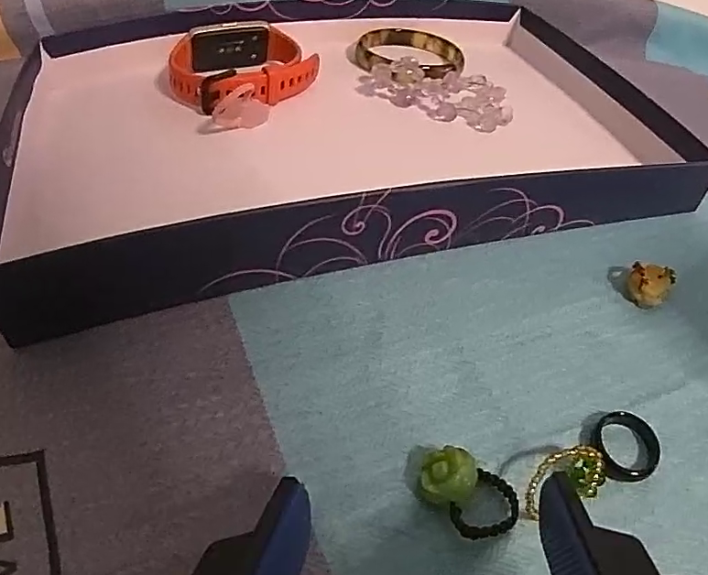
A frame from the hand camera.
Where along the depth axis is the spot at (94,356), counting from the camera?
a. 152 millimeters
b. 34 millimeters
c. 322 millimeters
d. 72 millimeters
a.
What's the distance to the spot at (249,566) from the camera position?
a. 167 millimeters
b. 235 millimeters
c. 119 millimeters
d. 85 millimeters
d.
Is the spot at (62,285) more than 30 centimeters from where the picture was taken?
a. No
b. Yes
a.
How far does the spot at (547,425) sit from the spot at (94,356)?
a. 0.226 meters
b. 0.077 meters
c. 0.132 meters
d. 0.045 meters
c.
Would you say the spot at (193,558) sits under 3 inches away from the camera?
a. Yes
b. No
b.
